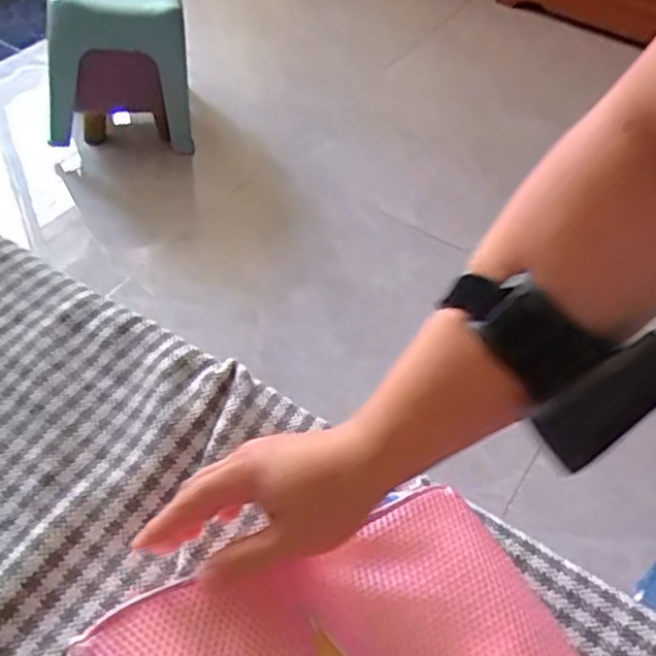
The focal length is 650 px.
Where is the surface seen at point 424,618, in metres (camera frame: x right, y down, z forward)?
(0.058, 0.176, 0.376)

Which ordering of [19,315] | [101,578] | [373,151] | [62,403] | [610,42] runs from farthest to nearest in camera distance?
[610,42]
[373,151]
[19,315]
[62,403]
[101,578]

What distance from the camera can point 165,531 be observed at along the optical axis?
1.113 feet

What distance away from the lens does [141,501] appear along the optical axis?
0.488m

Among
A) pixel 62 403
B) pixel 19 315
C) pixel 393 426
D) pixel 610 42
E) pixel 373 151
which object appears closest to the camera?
pixel 393 426

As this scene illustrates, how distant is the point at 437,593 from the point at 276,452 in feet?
0.480

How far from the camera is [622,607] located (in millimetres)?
478

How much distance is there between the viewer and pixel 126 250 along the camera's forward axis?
4.989ft

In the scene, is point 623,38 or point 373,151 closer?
point 373,151

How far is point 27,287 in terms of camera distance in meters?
0.647

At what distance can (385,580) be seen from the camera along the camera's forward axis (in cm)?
39.0

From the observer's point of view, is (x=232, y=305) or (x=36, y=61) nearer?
(x=232, y=305)

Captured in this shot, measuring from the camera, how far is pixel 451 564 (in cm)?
40.3

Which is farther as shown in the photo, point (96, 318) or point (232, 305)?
point (232, 305)

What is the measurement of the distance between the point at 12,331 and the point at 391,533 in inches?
16.21

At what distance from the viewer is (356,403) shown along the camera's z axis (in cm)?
110.3

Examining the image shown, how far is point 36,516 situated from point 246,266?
1014mm

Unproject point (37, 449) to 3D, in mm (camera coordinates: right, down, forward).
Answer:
(-241, 100, 512)

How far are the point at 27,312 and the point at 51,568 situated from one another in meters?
0.277

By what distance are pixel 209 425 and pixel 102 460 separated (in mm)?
93

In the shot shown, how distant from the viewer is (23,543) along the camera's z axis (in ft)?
1.479

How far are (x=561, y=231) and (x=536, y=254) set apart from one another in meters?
0.014

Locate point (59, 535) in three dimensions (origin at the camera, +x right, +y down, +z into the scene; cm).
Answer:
(-20.2, 15.6, 45.7)
